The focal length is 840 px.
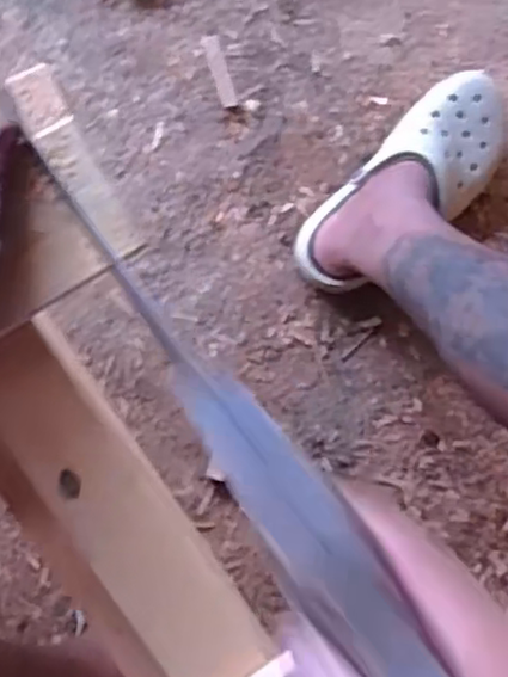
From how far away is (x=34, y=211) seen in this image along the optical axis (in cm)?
41.7

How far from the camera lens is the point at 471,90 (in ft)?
2.719

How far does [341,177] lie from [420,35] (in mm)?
181

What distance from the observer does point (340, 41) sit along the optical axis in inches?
34.55

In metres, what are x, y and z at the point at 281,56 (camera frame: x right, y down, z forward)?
(0.029, -0.297, 0.869)

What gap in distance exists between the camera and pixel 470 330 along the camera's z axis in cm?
59.2

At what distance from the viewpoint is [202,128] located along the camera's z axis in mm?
847

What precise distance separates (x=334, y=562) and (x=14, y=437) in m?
0.243

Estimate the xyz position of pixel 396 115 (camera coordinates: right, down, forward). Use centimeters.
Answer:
(15.2, -23.8, 88.1)

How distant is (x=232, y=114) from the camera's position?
2.797ft

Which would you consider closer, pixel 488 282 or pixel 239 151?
pixel 488 282

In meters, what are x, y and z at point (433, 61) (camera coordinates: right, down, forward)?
(0.195, -0.301, 0.894)

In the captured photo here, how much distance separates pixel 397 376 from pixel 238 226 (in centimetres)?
23.0

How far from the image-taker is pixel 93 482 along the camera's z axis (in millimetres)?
454

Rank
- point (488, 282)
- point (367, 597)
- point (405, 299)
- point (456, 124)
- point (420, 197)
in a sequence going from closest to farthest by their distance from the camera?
point (367, 597) < point (488, 282) < point (405, 299) < point (420, 197) < point (456, 124)

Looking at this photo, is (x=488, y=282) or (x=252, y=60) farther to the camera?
(x=252, y=60)

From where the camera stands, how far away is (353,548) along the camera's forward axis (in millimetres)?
263

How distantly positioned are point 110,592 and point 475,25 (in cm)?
72.2

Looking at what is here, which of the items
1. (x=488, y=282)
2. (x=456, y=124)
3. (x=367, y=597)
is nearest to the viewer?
(x=367, y=597)

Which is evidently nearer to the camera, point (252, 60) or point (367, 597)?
point (367, 597)

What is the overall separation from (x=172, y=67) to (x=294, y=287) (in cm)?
25.8

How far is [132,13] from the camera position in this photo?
841 millimetres

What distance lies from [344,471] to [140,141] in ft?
1.311
